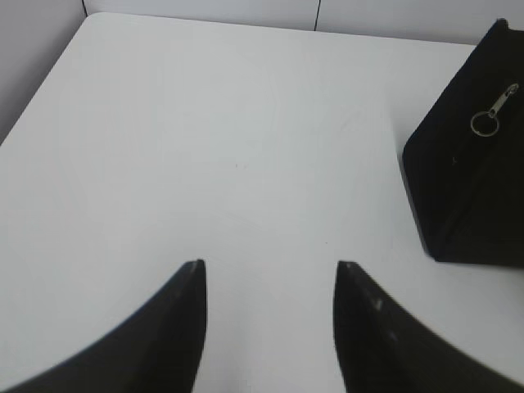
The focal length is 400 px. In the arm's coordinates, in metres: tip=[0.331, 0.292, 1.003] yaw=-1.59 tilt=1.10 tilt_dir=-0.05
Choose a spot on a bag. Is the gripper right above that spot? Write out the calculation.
Bag: pixel (463, 157)
Spot straight below the gripper: below the picture
Offset right in the picture ~ 0.188 m
Offset up in the picture ~ 0.210 m
Picture right, in the arm's axes = (cos(yaw), sin(yaw)) = (cos(-1.59), sin(-1.59)) = (-0.019, -1.000)
Picture up, in the arm's axes = (-sin(yaw), cos(yaw)) = (1.000, -0.019)
Move = offset right * picture right + offset up * picture up = 0.188 * (-0.019, -1.000) + 0.210 * (1.000, -0.019) = (0.206, -0.192) m
New position = tip + move = (0.331, 0.292) + (0.206, -0.192) = (0.537, 0.100) m
Length of the move = sqrt(0.206**2 + (-0.192)**2) = 0.282 m
Lined up (within 0.02 m)? 0.282 >= 0.02, so no
